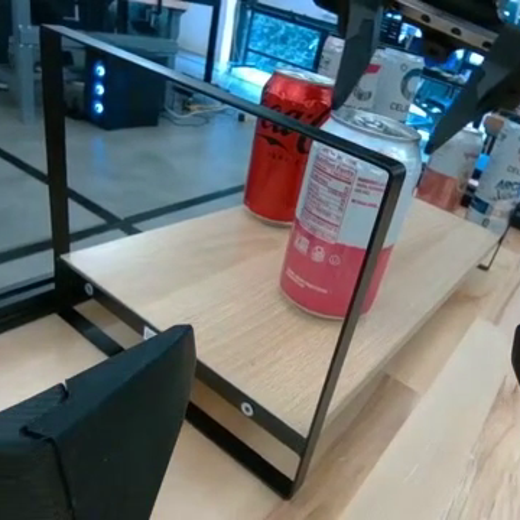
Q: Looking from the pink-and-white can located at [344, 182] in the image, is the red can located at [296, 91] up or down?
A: up
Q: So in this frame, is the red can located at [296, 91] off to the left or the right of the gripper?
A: left
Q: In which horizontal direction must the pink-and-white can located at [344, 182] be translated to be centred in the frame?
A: left
